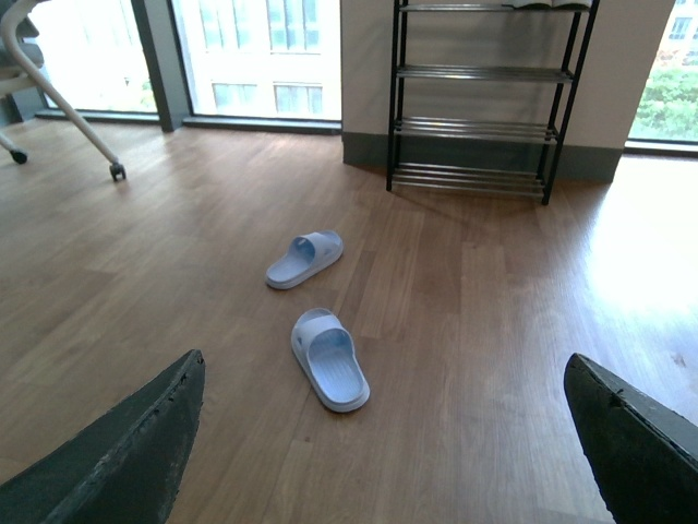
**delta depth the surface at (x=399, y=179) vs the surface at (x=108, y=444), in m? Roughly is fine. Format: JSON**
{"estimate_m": 1.4}

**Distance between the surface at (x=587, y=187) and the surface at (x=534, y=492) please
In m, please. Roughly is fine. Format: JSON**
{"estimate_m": 1.2}

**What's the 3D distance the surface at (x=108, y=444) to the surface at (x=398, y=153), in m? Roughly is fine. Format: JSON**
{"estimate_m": 1.5}

